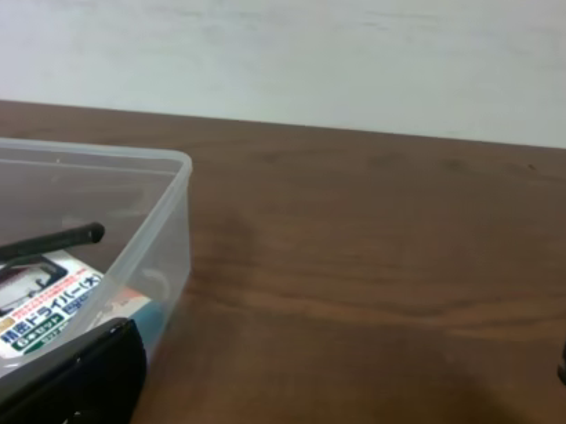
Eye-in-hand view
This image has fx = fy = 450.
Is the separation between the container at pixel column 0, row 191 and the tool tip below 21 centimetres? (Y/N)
N.
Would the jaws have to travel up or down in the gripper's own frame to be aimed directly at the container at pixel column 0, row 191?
Move down.
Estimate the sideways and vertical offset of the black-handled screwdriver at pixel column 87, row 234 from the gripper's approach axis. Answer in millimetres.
It's 177 millimetres left and 82 millimetres down.
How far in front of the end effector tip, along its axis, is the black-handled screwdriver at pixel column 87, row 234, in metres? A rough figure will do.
Roughly 0.19 metres ahead of the tips.
